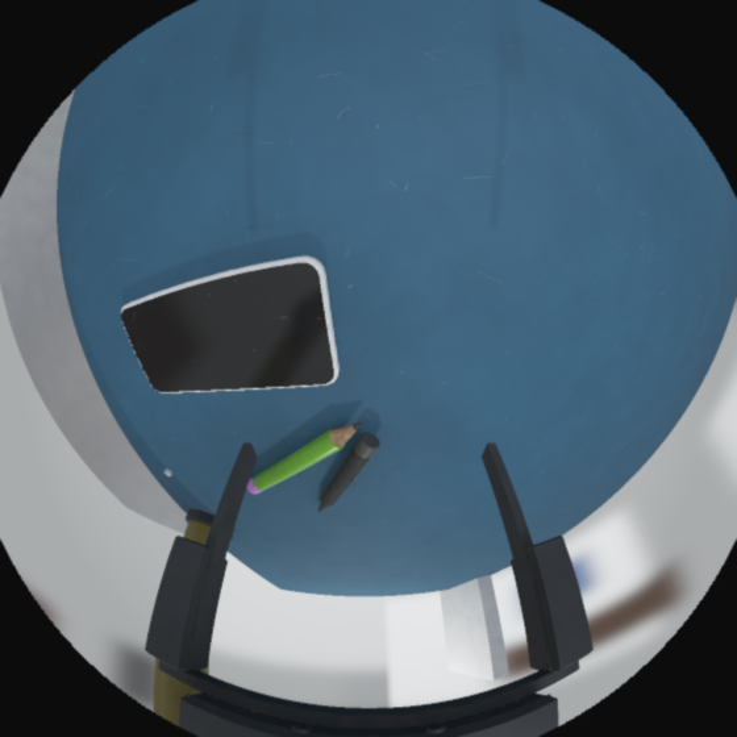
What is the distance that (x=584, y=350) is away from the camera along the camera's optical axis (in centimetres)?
14.6

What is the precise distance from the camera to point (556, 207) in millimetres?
94

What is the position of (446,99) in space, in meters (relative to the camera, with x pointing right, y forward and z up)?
(0.038, 0.067, 0.129)

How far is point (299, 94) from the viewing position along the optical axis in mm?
65

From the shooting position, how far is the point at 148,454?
21.7cm

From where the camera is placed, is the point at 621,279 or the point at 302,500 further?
the point at 302,500

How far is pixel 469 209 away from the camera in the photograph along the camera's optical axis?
0.331 ft

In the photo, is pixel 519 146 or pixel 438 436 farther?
pixel 438 436

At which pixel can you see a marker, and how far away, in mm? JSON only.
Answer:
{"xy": [349, 469], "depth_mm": 186}

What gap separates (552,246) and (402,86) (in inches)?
4.66

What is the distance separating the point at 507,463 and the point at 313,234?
0.260m

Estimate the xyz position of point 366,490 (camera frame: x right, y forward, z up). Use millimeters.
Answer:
(-2, 232, -122)

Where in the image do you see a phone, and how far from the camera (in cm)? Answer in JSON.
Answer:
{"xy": [237, 330], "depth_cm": 12.6}

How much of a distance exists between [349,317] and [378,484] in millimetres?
170

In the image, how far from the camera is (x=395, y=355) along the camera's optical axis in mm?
147

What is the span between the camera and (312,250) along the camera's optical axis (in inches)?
4.44

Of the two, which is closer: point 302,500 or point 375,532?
point 302,500

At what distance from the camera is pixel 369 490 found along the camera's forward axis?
9.15 inches

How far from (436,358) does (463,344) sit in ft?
0.063
